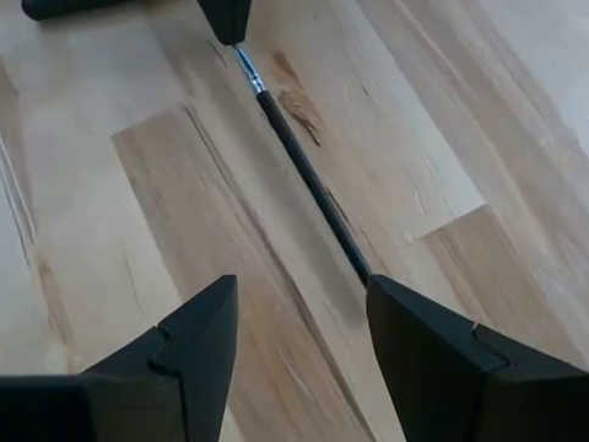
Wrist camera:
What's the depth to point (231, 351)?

about 3.7 in

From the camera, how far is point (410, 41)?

about 7.5 in

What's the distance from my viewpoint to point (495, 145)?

about 7.1 in

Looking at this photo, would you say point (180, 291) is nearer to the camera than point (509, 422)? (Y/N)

N

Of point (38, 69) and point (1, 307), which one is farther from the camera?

point (38, 69)

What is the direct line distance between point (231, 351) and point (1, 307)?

about 4.7 in

